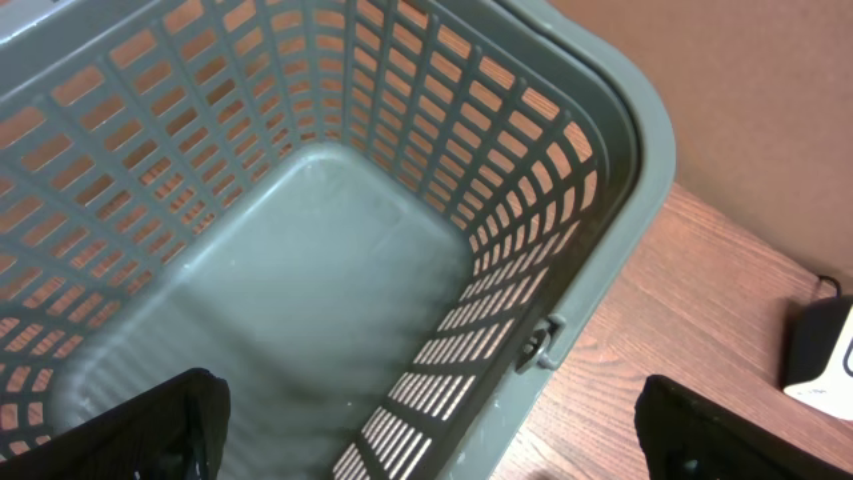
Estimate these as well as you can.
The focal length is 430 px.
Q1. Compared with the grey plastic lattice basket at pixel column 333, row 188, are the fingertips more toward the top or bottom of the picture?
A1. bottom

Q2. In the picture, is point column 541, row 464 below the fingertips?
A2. yes

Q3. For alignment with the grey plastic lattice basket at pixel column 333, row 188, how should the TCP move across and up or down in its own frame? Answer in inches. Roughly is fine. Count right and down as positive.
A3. -4, 3

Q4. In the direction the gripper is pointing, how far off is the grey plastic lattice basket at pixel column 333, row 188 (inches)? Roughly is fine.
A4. 15

